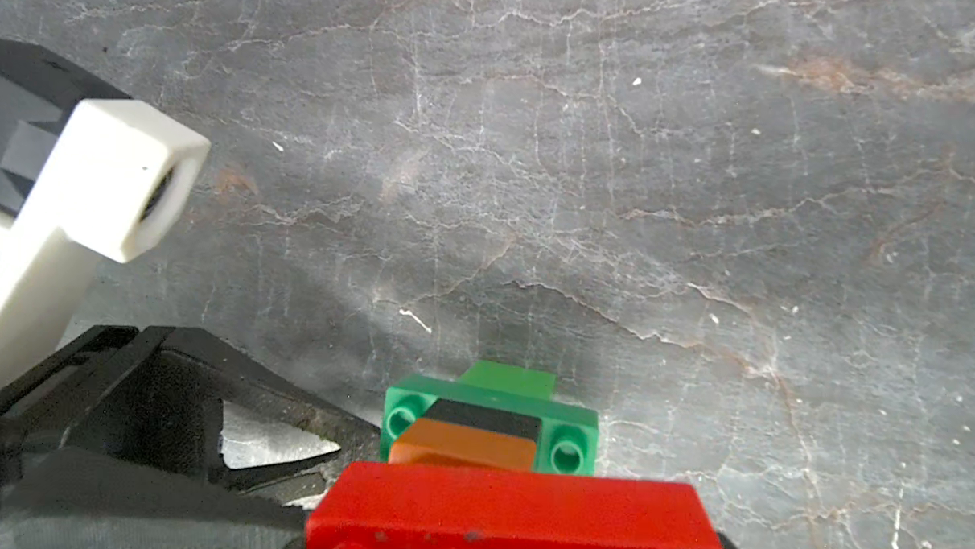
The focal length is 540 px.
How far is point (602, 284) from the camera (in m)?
0.209
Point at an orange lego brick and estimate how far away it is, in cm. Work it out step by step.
Position in the image: (443, 444)
Edge pixels: (396, 440), (537, 447)
Apparent size = √((537 - 396)² + (447 - 440)²) = 141 px
Physical size ≈ 3.4 cm
Depth = focal length × physical size / apparent size = 540 × 3.4 / 141 = 13.0 cm
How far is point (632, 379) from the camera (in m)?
0.207
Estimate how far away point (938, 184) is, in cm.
19.0
